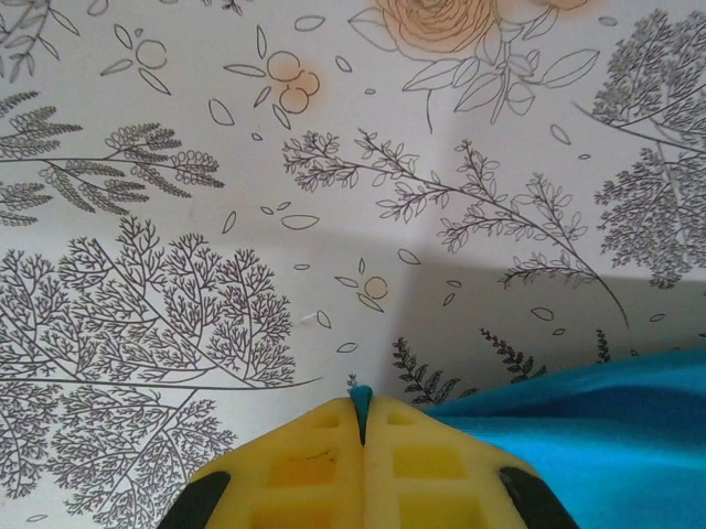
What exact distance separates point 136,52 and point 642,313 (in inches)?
7.21

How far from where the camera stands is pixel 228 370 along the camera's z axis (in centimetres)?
13.6

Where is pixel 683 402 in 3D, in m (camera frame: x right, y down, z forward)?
(0.113, 0.048, 0.147)

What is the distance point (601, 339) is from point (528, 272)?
3.8 cm

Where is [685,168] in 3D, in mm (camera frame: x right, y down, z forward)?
(112, -33, 144)

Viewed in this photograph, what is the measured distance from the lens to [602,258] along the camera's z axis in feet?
0.478

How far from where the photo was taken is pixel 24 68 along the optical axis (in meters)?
0.117

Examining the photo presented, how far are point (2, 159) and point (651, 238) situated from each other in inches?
8.03

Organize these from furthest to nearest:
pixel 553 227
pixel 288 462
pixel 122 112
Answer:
pixel 553 227 → pixel 122 112 → pixel 288 462

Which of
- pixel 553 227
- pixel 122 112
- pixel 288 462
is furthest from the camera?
pixel 553 227

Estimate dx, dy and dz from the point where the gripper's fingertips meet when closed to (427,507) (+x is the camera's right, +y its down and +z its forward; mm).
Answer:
(8, -1, -35)

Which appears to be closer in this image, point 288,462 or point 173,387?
point 288,462

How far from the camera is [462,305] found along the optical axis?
14.2 centimetres

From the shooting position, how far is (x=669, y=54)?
0.452 ft

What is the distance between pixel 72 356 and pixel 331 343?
0.079 meters

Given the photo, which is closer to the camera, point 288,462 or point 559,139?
point 288,462

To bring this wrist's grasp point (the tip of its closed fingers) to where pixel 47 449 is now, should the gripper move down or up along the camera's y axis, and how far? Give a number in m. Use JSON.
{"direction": "down", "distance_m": 0.023}

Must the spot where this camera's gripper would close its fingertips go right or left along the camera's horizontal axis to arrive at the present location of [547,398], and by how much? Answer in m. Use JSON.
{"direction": "right", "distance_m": 0.061}

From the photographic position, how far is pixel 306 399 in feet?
0.462

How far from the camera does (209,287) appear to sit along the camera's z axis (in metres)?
0.132

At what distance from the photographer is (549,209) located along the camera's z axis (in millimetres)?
141

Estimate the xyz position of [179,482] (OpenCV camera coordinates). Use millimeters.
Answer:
(-58, 71, 140)

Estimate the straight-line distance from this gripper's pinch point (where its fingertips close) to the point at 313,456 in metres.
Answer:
0.024

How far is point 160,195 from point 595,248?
14.1 cm

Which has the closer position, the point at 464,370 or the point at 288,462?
the point at 288,462

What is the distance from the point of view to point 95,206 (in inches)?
4.90

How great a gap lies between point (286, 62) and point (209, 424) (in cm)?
11.5
